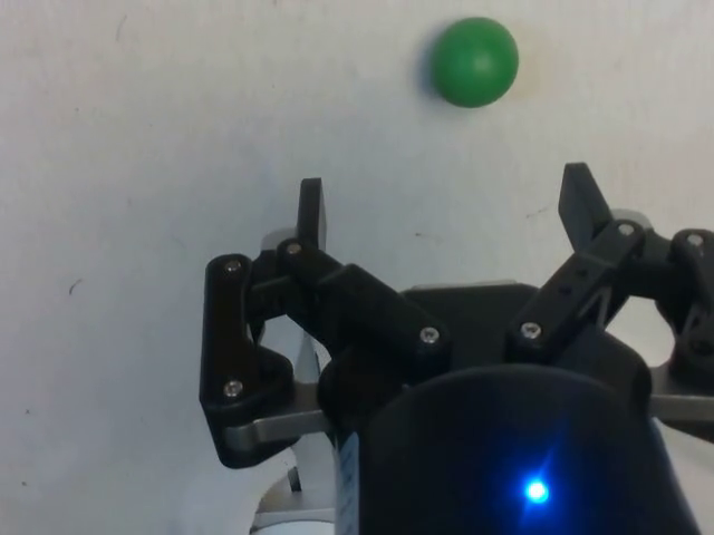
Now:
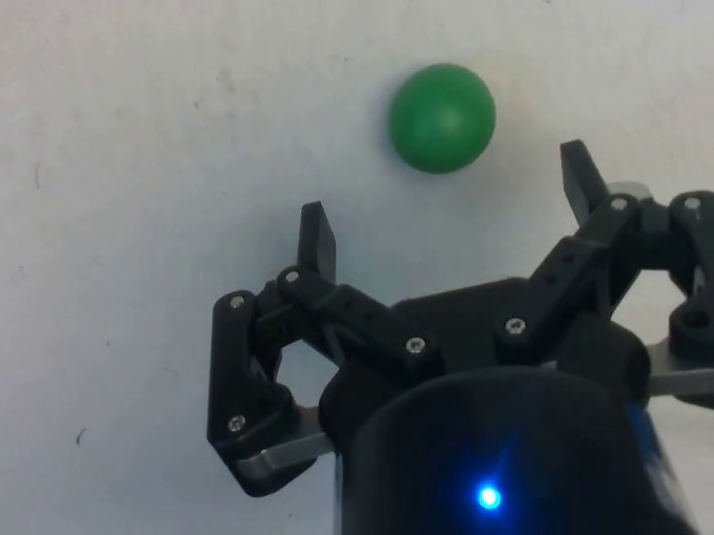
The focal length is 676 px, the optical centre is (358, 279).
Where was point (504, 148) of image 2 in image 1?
[511, 108]
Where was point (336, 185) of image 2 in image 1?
[368, 105]
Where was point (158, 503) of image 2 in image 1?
[127, 368]
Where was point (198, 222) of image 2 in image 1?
[243, 108]
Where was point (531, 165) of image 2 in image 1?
[529, 128]
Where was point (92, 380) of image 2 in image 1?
[105, 233]
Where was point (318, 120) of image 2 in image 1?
[369, 43]
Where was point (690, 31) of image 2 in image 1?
[676, 47]
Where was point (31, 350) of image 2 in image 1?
[61, 191]
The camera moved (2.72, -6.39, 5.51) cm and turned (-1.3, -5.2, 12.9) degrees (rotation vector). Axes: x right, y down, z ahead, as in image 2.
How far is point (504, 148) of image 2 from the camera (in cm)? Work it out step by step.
Same point in image 1: (511, 108)
Lens distortion: small
Corrected for the turn = (511, 108) rotated by (1.3, 5.2, -12.9) degrees = (532, 50)
Parallax in y = 50 - 148 = -98 px
Pixels from centre = 50 - 279 = -229 px
Depth = (focal length * move down - pixels from centre * move ahead) / parallax = (676 * (-6.39) - (-229) * 5.51) / (-98) = (-4319.64 - (-1261.79)) / (-98) = -3057.85 / (-98) = 31.2 cm
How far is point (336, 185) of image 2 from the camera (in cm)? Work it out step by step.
Same point in image 1: (368, 105)
Lens distortion: small
Corrected for the turn = (368, 105) rotated by (1.3, 5.2, -12.9) degrees = (388, 83)
Parallax in y = 83 - 185 = -102 px
Pixels from centre = 83 - 279 = -196 px
Depth = (focal length * move down - pixels from centre * move ahead) / parallax = (676 * (-6.39) - (-196) * 5.51) / (-102) = (-4319.64 - (-1079.96)) / (-102) = -3239.68 / (-102) = 31.8 cm
